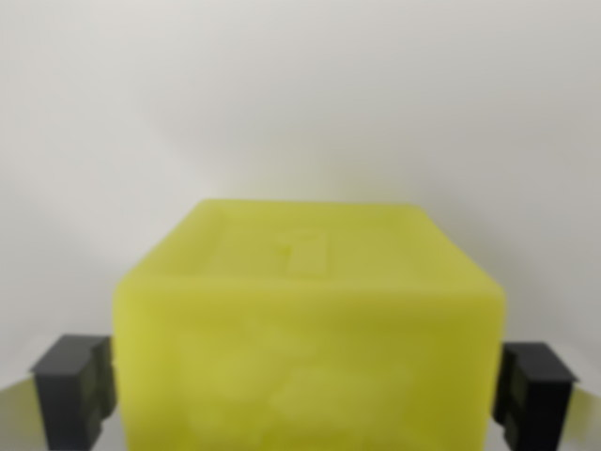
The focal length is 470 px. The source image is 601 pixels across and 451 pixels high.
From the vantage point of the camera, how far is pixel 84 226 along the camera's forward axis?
0.11 m

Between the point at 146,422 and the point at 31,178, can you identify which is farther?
the point at 31,178

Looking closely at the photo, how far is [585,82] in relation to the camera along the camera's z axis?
0.10 m

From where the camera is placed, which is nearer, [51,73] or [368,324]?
[368,324]

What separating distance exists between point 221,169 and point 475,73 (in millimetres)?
59

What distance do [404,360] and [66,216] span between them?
83 millimetres

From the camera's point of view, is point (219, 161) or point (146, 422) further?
point (219, 161)

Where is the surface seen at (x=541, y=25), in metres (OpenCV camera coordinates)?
(0.049, -0.042, 0.100)

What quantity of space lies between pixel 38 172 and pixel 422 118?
0.09m

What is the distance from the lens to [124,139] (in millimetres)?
105

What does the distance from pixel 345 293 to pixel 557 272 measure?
7.2 centimetres

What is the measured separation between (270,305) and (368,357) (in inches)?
0.65

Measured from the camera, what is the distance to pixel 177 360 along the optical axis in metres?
0.07

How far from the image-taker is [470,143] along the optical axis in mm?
107

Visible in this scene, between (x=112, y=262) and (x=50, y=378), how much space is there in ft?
0.11

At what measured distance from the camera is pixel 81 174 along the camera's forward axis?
107 millimetres

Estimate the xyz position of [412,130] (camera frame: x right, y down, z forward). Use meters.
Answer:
(0.023, -0.022, 0.106)

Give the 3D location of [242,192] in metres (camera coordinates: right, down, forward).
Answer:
(-0.015, -0.008, 0.109)

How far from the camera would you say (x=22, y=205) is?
10.9 centimetres

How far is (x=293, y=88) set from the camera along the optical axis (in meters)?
0.10

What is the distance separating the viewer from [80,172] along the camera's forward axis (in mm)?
107
